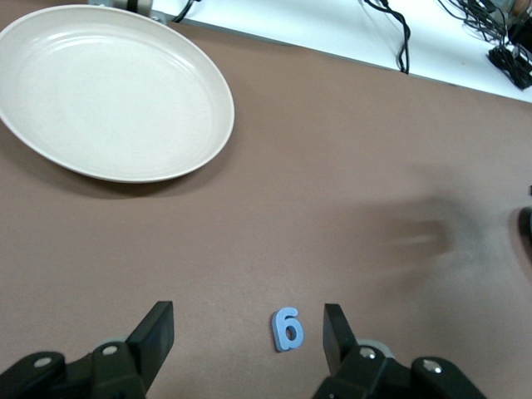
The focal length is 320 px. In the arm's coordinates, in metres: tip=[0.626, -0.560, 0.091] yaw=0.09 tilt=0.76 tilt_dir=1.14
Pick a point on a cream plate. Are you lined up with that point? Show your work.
Cream plate: pixel (108, 91)
Where the gripper would land if it went straight down: (201, 348)
Offset right in the picture ≈ -0.112 m
Offset up in the picture ≈ 0.215 m
Picture right, in the arm's axes = (cos(yaw), sin(yaw)) = (cos(0.09), sin(0.09)) = (0.996, 0.090)
Picture up, in the arm's axes = (-sin(yaw), cos(yaw)) = (-0.090, 0.996)
Move = offset right × picture right + offset up × picture up = -0.112 × (0.996, 0.090) + 0.215 × (-0.090, 0.996) = (-0.131, 0.204) m
Target = tip + move = (0.626, -0.560) + (-0.131, 0.204) = (0.495, -0.356) m
Length of the move = √((-0.131)² + 0.204²) = 0.242 m
Lined up (within 0.02 m)? 0.242 ≥ 0.02, so no
